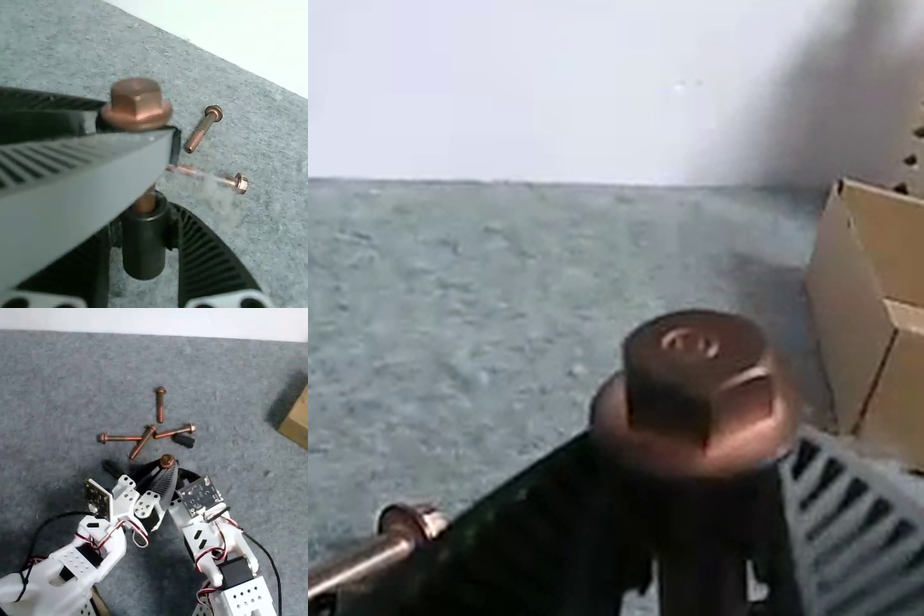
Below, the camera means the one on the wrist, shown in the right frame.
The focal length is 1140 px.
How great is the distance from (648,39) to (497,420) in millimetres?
252

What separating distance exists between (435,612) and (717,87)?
1.661 feet

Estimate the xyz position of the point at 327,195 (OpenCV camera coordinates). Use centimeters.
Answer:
(-11.7, -4.6, 47.8)

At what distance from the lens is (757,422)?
0.117 meters

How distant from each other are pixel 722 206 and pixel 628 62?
9.1 cm

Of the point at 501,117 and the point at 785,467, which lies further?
the point at 501,117

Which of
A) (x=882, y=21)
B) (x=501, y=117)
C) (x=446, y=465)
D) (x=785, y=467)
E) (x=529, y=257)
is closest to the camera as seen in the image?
(x=785, y=467)

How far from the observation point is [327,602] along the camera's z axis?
0.265 meters

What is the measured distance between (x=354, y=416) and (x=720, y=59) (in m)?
0.306

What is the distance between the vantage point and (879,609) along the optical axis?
8.9 cm

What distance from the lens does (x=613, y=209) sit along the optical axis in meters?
0.544

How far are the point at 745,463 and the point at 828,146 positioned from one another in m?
0.549

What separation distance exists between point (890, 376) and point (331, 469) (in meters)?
0.176

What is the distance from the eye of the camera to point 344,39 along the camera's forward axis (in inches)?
18.53

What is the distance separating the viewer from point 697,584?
0.401 feet

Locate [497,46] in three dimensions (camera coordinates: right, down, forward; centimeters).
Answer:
(-5.2, -11.5, 50.5)

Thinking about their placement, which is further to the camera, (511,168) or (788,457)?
(511,168)

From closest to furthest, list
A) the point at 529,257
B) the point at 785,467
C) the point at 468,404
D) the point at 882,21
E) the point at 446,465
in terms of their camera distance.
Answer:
the point at 785,467
the point at 446,465
the point at 468,404
the point at 529,257
the point at 882,21

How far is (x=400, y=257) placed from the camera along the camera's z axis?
0.443 metres

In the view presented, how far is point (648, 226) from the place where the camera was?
1.755 feet

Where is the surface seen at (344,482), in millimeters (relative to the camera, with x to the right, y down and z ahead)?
(-71, 46, 314)

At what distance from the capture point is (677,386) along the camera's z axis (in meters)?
0.115

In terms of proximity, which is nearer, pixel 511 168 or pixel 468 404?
pixel 468 404
